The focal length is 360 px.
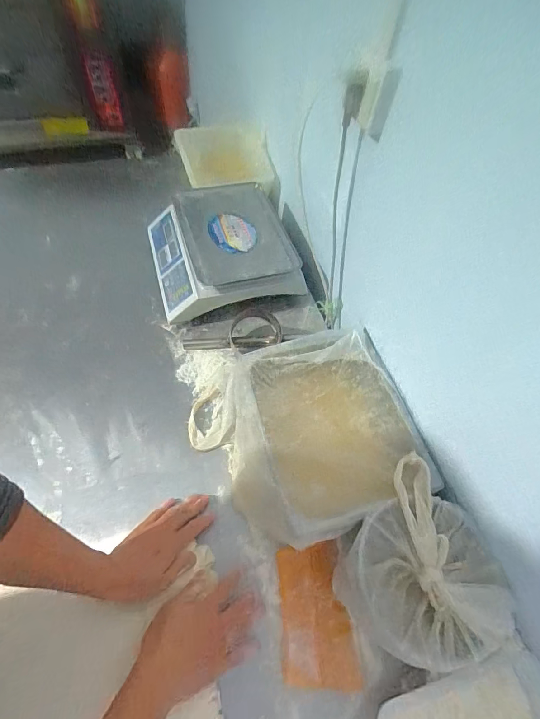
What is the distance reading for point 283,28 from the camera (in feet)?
1.514

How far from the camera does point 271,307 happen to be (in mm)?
814

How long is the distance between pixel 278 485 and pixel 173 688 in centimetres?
25.7

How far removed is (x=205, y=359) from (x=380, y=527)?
0.449 meters

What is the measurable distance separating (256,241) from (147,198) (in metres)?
0.365

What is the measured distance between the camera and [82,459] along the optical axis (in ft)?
2.060

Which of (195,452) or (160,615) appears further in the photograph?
(195,452)

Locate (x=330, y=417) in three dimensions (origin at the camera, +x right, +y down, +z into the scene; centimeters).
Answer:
(10.5, 10.1, 62.5)

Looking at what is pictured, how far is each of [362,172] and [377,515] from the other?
564 millimetres

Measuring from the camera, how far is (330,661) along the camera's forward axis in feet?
1.641

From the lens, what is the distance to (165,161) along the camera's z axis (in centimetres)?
98.5

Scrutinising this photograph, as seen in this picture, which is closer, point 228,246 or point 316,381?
point 316,381

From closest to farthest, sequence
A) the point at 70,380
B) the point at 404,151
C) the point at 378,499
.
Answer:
the point at 378,499, the point at 404,151, the point at 70,380

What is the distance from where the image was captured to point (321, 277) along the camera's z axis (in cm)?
76.6

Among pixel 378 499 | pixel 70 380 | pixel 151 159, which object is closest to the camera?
pixel 378 499

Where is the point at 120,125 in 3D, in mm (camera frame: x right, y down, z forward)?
(-643, -1009, 1544)

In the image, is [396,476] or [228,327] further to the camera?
[228,327]

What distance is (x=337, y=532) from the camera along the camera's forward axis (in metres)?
0.523

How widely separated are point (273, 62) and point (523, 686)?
96.6 centimetres

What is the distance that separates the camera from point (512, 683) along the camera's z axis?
471mm

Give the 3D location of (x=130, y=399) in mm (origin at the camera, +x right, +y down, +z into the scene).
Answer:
(-270, 78, 697)

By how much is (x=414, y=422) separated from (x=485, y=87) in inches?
20.54

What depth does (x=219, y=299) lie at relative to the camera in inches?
29.12
